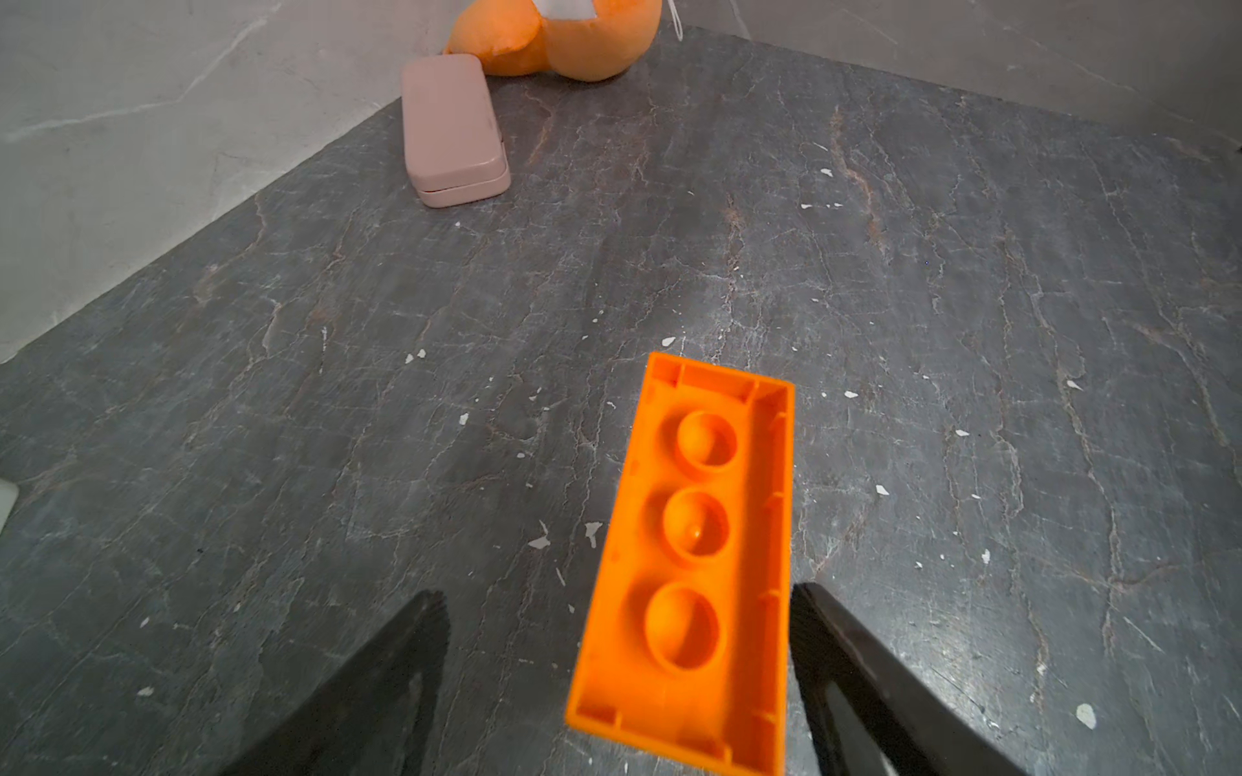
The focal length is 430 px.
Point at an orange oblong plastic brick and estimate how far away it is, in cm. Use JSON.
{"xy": [679, 674], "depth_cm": 6.8}
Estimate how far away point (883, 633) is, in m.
0.18
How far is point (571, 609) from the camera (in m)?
0.19
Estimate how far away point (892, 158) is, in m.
0.36
